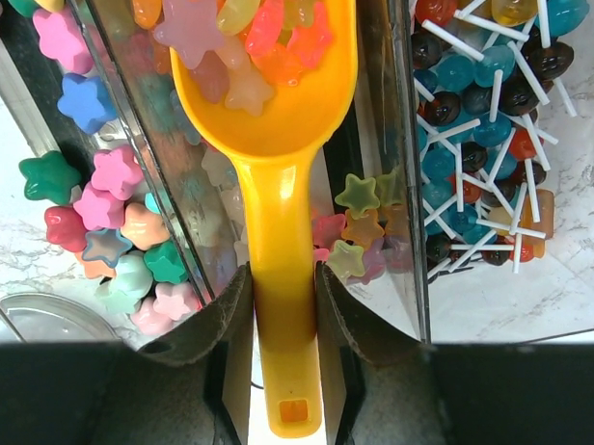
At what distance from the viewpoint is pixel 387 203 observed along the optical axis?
0.180 meters

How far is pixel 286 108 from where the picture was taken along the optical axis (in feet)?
0.383

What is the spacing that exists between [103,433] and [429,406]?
30 mm

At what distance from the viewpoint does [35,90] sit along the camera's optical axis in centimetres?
15.9

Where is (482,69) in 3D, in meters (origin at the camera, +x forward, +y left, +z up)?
(0.146, -0.072, 0.059)

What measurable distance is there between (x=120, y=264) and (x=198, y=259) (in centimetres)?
6.9

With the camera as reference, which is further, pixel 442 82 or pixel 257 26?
pixel 442 82

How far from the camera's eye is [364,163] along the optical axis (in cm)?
18.0

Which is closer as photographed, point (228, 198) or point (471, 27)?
point (471, 27)

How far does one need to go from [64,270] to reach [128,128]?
0.446ft

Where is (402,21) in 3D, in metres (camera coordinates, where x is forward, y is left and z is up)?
(0.103, -0.029, 0.055)

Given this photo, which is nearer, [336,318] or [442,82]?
[336,318]

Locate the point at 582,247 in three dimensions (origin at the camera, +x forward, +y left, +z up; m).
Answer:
(0.211, -0.160, -0.014)

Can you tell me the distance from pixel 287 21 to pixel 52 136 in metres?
0.123

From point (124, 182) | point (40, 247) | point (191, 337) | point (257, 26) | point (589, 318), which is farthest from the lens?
point (589, 318)

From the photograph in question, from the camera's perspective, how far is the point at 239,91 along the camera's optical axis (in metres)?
0.118

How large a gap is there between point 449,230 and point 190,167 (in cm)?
11.7

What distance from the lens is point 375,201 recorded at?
0.183 metres

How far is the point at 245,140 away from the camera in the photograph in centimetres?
11.3

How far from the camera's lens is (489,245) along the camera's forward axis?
0.184m

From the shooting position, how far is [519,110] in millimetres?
149

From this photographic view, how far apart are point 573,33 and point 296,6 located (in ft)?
0.400

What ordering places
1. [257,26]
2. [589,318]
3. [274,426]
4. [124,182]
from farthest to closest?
[589,318] → [124,182] → [274,426] → [257,26]
